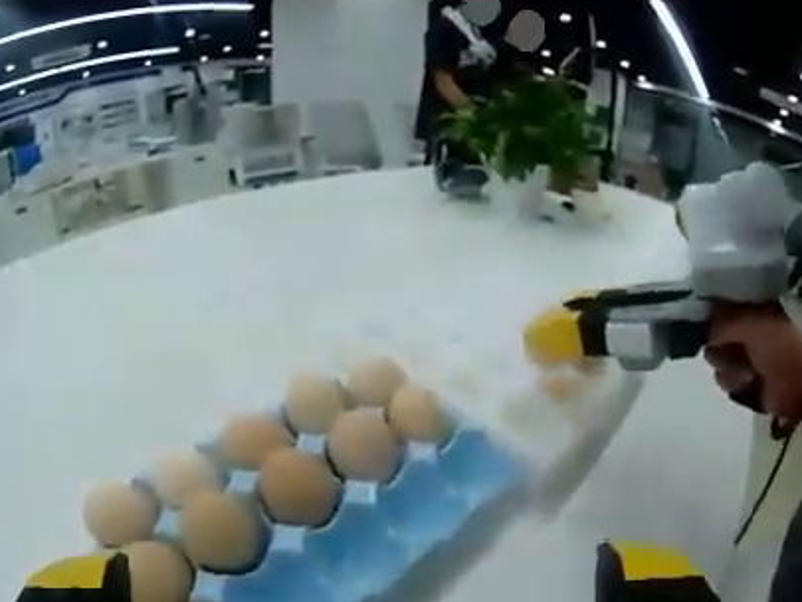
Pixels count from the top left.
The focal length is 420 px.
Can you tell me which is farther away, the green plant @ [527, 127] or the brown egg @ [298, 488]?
The green plant.
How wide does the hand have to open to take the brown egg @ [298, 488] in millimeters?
Around 43 mm.
